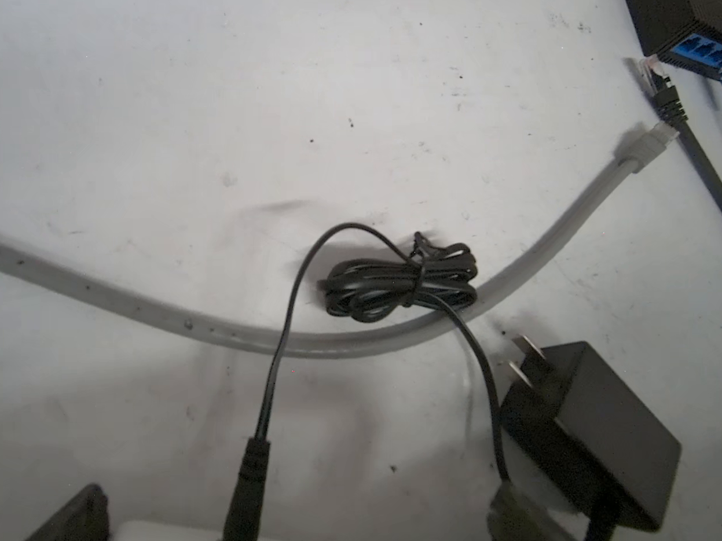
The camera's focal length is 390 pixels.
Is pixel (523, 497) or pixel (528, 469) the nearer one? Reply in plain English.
Going with pixel (523, 497).
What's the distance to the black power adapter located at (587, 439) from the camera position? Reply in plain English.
The depth is 5.3 inches.
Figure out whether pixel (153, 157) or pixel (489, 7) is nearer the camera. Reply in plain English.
It looks like pixel (153, 157) is nearer.
